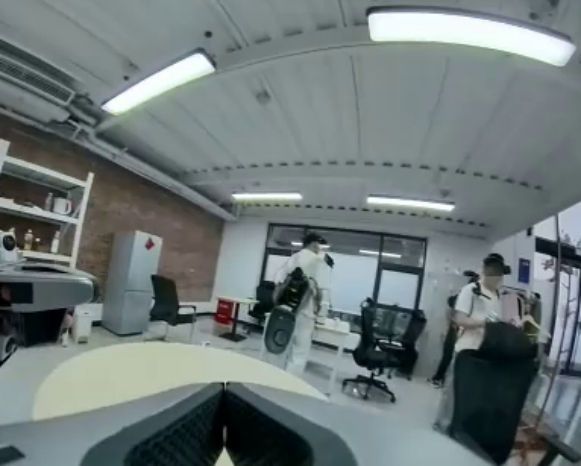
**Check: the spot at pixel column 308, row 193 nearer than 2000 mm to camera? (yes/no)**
no

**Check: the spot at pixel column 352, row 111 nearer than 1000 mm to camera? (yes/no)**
no

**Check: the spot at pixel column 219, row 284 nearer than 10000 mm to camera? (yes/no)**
yes

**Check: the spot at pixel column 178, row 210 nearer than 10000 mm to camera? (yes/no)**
yes

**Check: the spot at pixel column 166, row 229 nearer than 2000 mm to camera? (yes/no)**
no

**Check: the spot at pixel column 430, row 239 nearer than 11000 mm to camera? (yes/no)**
yes

